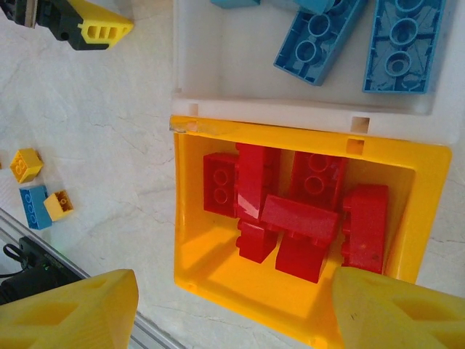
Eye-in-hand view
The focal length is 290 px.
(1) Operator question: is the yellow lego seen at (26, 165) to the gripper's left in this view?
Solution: yes
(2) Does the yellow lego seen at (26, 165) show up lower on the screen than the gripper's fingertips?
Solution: no
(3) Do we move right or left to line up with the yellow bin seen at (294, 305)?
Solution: right
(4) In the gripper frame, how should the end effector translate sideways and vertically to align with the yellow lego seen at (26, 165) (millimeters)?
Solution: 289 mm left; 91 mm down
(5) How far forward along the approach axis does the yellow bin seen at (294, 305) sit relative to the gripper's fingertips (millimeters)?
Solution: around 55 mm
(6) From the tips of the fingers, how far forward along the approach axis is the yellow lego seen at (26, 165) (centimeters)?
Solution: around 29.5 cm
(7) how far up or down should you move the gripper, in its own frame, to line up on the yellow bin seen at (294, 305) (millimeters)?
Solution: 78 mm down
